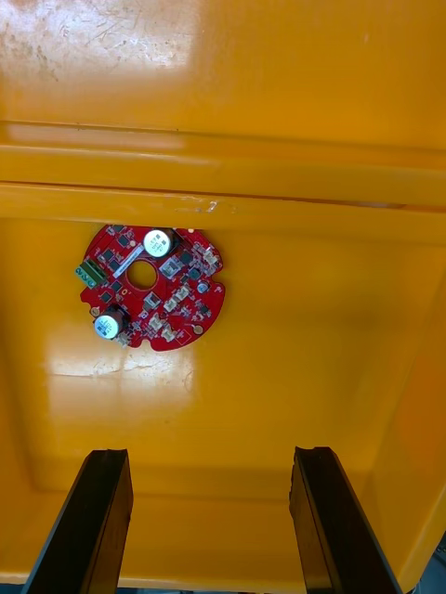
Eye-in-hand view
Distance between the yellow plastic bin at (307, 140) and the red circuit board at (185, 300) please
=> 11.7 cm
